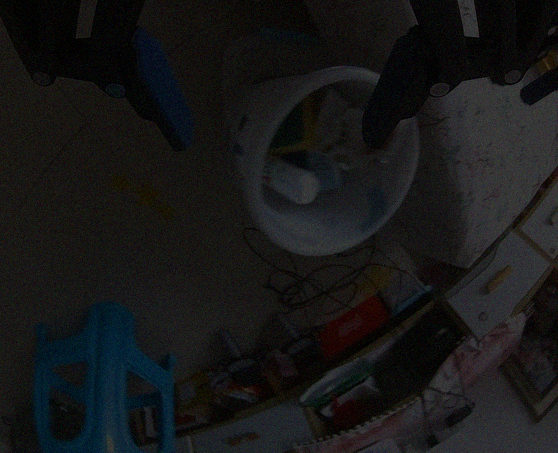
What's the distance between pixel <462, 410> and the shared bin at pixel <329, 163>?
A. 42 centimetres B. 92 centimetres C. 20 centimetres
B. 92 centimetres
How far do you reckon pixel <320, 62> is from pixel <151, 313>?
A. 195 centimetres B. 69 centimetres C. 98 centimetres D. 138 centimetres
B. 69 centimetres
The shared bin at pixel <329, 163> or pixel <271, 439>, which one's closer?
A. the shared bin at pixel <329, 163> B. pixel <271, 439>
A. the shared bin at pixel <329, 163>
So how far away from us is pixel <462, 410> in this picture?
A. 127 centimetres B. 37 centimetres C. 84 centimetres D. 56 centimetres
D. 56 centimetres
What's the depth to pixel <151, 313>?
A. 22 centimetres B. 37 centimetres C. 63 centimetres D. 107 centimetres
C. 63 centimetres
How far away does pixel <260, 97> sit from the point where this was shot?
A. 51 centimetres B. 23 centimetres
B. 23 centimetres
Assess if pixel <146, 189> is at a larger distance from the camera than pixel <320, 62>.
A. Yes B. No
A. Yes
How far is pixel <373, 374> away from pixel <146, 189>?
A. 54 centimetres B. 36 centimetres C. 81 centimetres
C. 81 centimetres
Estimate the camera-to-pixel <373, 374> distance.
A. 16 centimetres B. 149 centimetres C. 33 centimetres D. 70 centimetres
D. 70 centimetres
